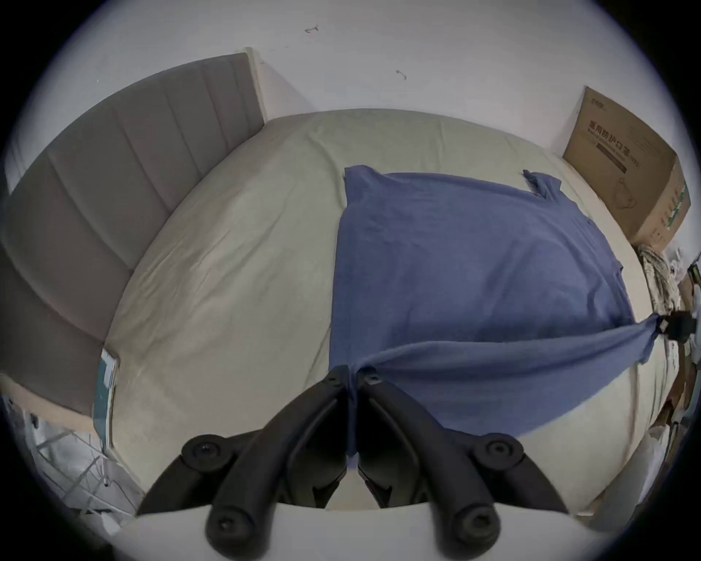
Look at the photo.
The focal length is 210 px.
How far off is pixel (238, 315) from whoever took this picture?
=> 208 millimeters
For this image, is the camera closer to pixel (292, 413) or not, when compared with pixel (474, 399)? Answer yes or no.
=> Yes
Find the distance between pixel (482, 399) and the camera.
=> 148 millimeters
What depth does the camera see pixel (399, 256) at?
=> 237 millimeters
